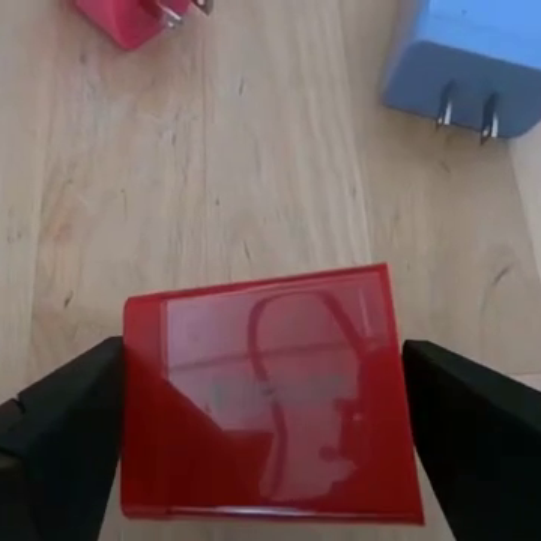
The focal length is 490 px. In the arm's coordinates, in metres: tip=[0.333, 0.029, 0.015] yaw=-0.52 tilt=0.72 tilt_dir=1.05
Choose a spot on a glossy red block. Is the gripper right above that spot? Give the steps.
Glossy red block: pixel (260, 394)
Spot straight below the gripper: (261, 353)
Error right in the picture ≈ -0.002 m
Error up in the picture ≈ -0.012 m
Picture right, in the arm's axes = (cos(yaw), sin(yaw)) = (cos(-0.52), sin(-0.52)) = (0.868, -0.497)
Picture up, in the arm's axes = (-sin(yaw), cos(yaw)) = (0.497, 0.868)
Move = error right * picture right + error up * picture up = -0.002 * (0.868, -0.497) + (-0.012) * (0.497, 0.868) = (-0.008, -0.009) m
Target = tip + move = (0.333, 0.029) + (-0.008, -0.009) = (0.325, 0.020) m
Length of the move = sqrt((-0.008)^2 + (-0.009)^2) = 0.012 m
Lined up (within 0.02 m)? 0.012 < 0.02, so yes
